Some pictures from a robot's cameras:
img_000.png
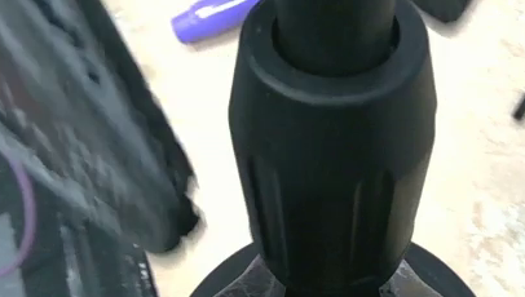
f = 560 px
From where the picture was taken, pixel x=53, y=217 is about 51.5 cm away.
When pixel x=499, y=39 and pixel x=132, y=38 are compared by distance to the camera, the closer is pixel x=499, y=39.
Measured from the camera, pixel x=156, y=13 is 53.3 cm away.
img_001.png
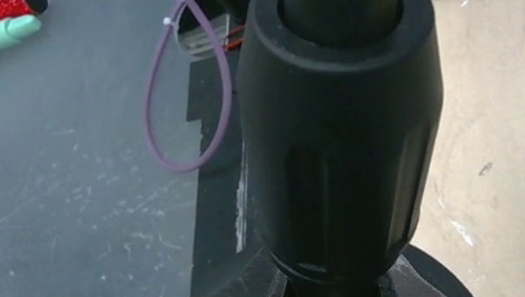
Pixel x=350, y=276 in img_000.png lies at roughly 8.5 cm from the camera.
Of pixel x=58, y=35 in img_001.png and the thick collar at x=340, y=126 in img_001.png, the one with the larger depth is pixel x=58, y=35 in img_001.png.
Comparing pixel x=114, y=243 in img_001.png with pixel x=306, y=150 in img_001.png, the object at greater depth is pixel x=114, y=243 in img_001.png.
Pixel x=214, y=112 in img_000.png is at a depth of 49.1 cm.
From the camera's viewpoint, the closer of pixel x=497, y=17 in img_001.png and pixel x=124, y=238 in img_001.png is pixel x=497, y=17 in img_001.png.
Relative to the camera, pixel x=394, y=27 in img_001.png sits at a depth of 6.2 cm.
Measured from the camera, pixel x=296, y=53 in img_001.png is 6.1 cm away.
